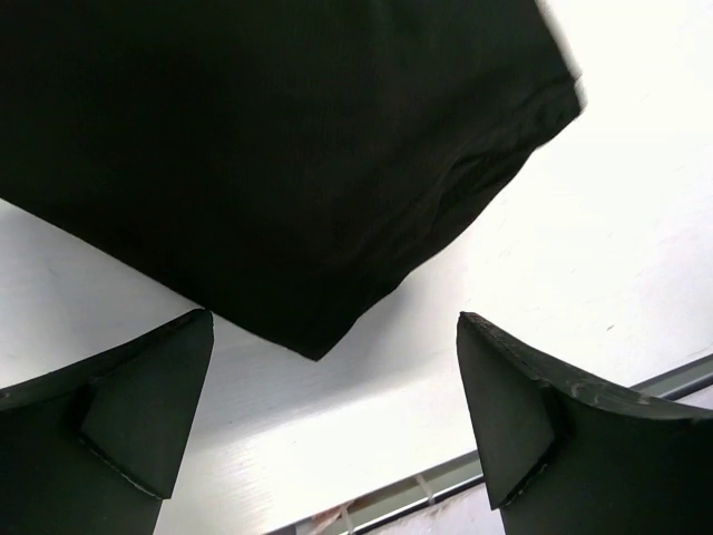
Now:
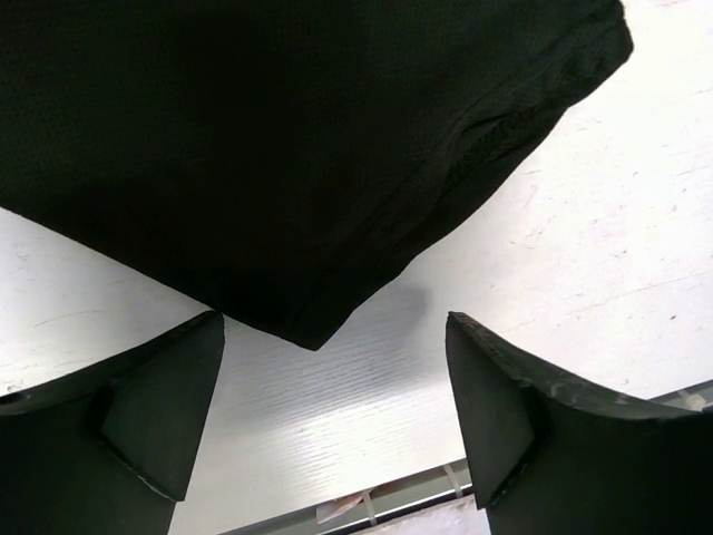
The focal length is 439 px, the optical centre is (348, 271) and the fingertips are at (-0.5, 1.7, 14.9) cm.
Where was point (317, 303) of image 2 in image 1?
[324, 314]
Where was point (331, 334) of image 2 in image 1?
[333, 345]
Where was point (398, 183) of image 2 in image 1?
[403, 207]
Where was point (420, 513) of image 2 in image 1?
[397, 522]
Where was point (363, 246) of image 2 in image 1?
[369, 262]
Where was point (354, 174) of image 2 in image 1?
[367, 199]
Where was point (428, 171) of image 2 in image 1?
[427, 197]
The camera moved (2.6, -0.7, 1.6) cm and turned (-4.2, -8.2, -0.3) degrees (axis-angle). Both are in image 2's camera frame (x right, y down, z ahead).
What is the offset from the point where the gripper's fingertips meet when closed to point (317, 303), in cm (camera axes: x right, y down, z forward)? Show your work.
In image 1: (324, 314)
Lens distortion: small
With the camera's turn undone = (324, 314) rotated by (4.2, 8.2, 0.3) degrees = (387, 282)
Shift in x = 387 − 317 = 70 px
Pixels from centre = 387 − 348 = 39 px
Depth = (focal length × move right − pixels from centre × move ahead) ÷ shift = (439 × 2.6 − 39 × 1.6) ÷ 70 = (1141.4 − 62.4) ÷ 70 = 1079 ÷ 70 = 15.4 cm
Right of the camera = (x − centre x) × depth ÷ focal length = (317 − 348) × 15.4 ÷ 439 = -1.1 cm
Down from the camera = (y − centre y) × depth ÷ focal length = (303 − 271) × 15.4 ÷ 439 = 1.1 cm
Offset = (right, down, depth) − fingertips = (-1.1, 1.1, 15.4) − (-0.5, 1.7, 14.9) = (-0.6, -0.6, 0.5) cm
Would closing now pinch that exact spot? maybe
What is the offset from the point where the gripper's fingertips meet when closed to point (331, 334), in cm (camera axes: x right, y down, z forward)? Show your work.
In image 1: (333, 345)
Lens distortion: small
With the camera's turn undone = (333, 345) rotated by (4.2, 8.2, 0.3) degrees = (396, 313)
Shift in x = 396 − 331 = 65 px
Pixels from centre = 396 − 348 = 48 px
Depth = (focal length × move right − pixels from centre × move ahead) ÷ shift = (439 × 2.6 − 48 × 1.6) ÷ 65 = (1141.4 − 76.8) ÷ 65 = 1064.6 ÷ 65 = 16.4 cm
Right of the camera = (x − centre x) × depth ÷ focal length = (331 − 348) × 16.4 ÷ 439 = -0.6 cm
Down from the camera = (y − centre y) × depth ÷ focal length = (334 − 271) × 16.4 ÷ 439 = 2.4 cm
Offset = (right, down, depth) − fingertips = (-0.6, 2.4, 16.4) − (-0.5, 1.7, 14.9) = (-0.1, 0.7, 1.5) cm
Would closing now pinch that exact spot? maybe
